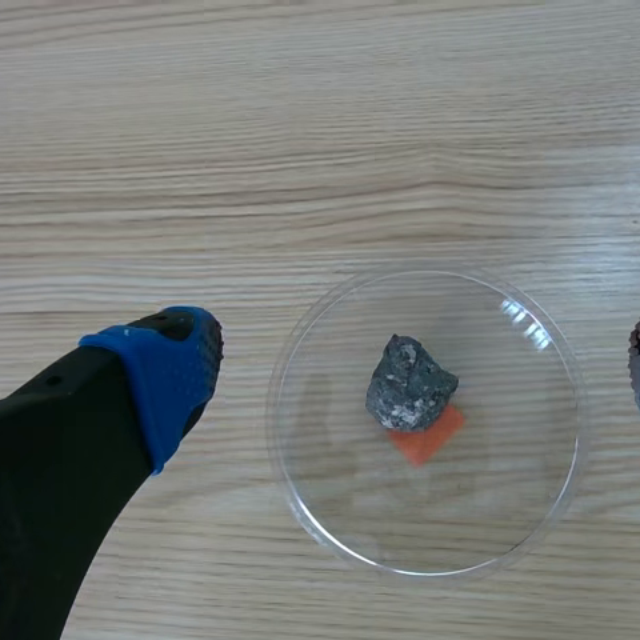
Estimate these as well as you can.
Query: How wide is the dark grey mineral where the fingers would close on it?
Result: 24 mm
Query: how far is the petri dish at (462, 514) from the dark grey mineral at (411, 390) in real life
Result: 40 mm
Query: the petri dish at (462, 514) how wide
Result: 99 mm
Query: What's the range from the camera to the petri dish at (462, 514)?
Result: 155 mm
Query: Quick one: depth of the dark grey mineral?
Result: 155 mm
